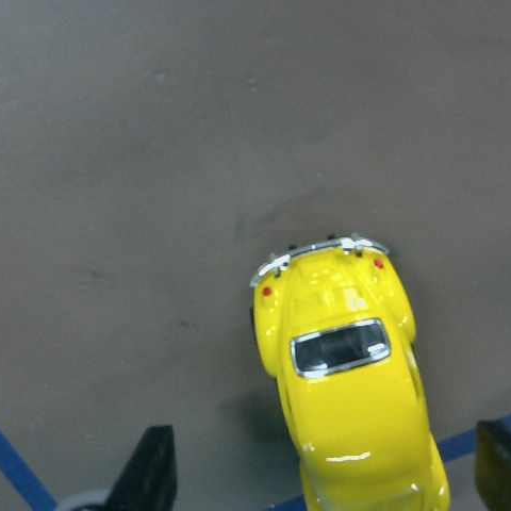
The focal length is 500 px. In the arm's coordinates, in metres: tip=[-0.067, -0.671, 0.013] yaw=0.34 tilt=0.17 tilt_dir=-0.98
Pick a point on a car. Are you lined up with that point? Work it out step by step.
Car: pixel (333, 324)
Going straight down, the gripper lands at: (321, 433)
Error right in the picture ≈ 0.002 m
Error up in the picture ≈ 0.047 m
Picture right, in the arm's axes = (cos(yaw), sin(yaw)) = (cos(0.34), sin(0.34)) = (0.943, 0.333)
Picture up, in the arm's axes = (-sin(yaw), cos(yaw)) = (-0.333, 0.943)
Move = error right × picture right + error up × picture up = 0.002 × (0.943, 0.333) + 0.047 × (-0.333, 0.943) = (-0.014, 0.045) m
Target = tip + move = (-0.067, -0.671) + (-0.014, 0.045) = (-0.081, -0.626) m
Distance to move = √((-0.014)² + 0.045²) = 0.047 m
Lined up (within 0.02 m)? 0.047 ≥ 0.02, so no
